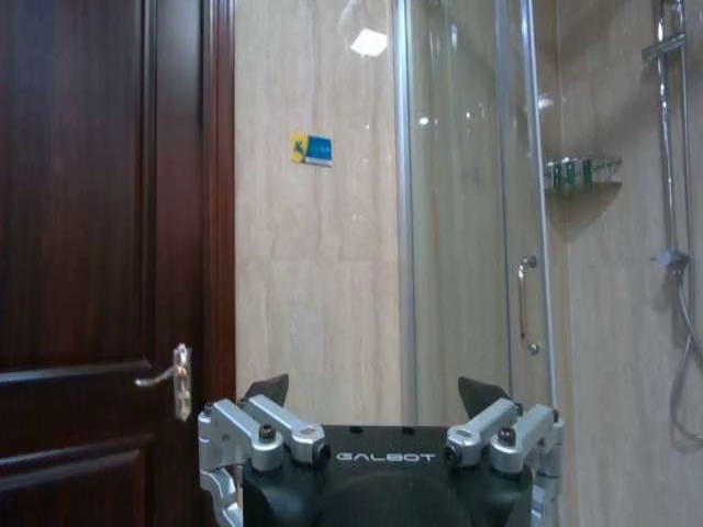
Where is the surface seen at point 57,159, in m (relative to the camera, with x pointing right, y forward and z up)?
(-0.711, 0.828, 0.180)

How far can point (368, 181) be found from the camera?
3.598 feet

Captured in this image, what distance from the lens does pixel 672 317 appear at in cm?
119.4

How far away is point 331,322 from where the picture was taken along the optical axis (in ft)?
3.321

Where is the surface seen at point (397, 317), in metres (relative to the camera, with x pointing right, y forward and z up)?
(0.112, 1.111, -0.127)

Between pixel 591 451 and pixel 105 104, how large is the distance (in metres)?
1.813

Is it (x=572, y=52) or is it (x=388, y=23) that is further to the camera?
(x=572, y=52)

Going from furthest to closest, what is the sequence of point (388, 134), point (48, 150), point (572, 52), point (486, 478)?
point (572, 52) → point (388, 134) → point (48, 150) → point (486, 478)

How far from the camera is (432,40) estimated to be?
115.7cm

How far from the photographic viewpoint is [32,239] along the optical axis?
0.801m

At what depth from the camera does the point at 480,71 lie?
2.989ft

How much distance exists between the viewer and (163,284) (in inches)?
36.03

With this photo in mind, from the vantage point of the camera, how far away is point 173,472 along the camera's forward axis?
0.902 metres

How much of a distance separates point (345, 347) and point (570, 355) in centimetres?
101.5

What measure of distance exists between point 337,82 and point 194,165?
444mm

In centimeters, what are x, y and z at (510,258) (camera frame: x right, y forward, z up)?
(33.3, 80.2, 0.7)

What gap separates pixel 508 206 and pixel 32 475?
3.772 feet

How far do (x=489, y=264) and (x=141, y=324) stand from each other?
86.6cm

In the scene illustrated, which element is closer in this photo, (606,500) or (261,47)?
(261,47)

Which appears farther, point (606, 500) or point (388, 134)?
point (606, 500)

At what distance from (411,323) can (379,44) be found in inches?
26.39

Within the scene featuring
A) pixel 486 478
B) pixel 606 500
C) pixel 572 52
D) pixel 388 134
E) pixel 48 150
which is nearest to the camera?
pixel 486 478

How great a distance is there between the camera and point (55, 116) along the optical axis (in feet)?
2.725
